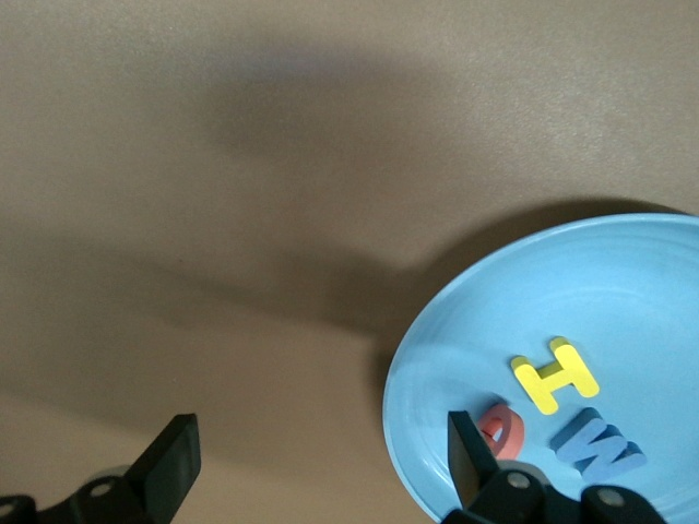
To place the blue plate near (x=607, y=283) at the small blue foam letter, would a person move it down or up in the picture?
a. down b. up
Answer: a.
Give the horizontal direction the blue plate near (x=607, y=283) has to move in to be centred in the image.
a. left b. right
Answer: a.
As pictured, is the small blue foam letter to the right or the left of the gripper fingers?
a. right b. left
Answer: a.
Will the fingertips go beyond the small blue foam letter if the gripper is pushed forward 52 mm?
a. Yes b. No
Answer: a.
